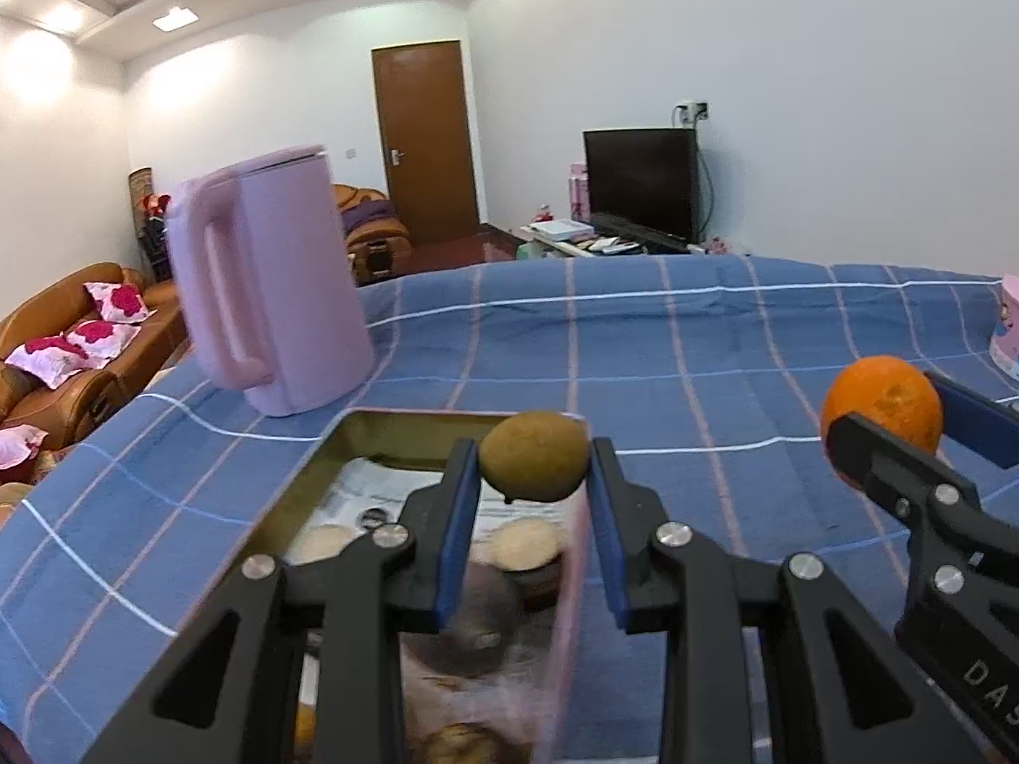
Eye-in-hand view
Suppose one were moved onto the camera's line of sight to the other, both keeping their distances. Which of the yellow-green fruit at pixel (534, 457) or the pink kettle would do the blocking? the yellow-green fruit
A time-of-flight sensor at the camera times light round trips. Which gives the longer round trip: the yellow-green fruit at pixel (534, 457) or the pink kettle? the pink kettle
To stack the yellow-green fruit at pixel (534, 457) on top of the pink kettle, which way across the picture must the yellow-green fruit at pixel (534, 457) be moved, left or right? left
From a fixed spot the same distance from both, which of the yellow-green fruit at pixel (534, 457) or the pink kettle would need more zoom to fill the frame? the yellow-green fruit
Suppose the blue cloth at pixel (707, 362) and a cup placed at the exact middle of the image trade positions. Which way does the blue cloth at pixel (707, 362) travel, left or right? left
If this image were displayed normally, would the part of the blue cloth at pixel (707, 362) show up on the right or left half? right
